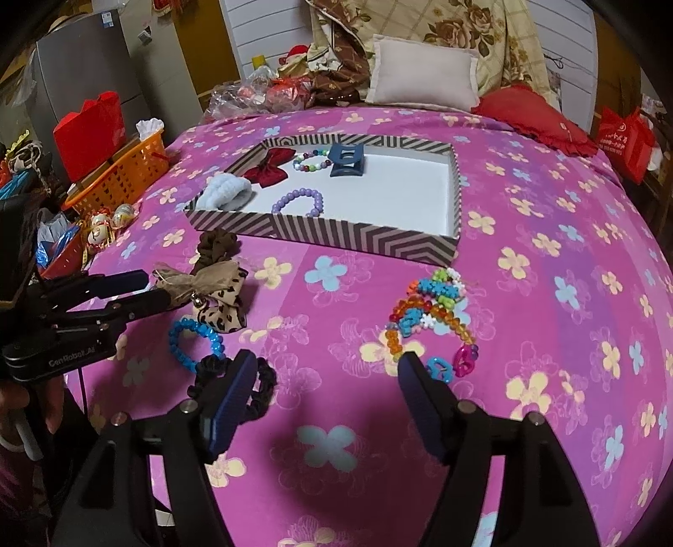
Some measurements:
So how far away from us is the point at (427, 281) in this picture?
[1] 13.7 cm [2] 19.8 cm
2
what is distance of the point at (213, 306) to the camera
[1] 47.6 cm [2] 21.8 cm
2
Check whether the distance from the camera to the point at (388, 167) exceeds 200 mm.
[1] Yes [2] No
1
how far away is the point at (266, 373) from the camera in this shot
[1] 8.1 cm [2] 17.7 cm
2
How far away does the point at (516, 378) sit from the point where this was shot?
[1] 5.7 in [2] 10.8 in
1
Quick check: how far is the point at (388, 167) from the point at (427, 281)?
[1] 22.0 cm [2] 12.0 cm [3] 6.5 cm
1
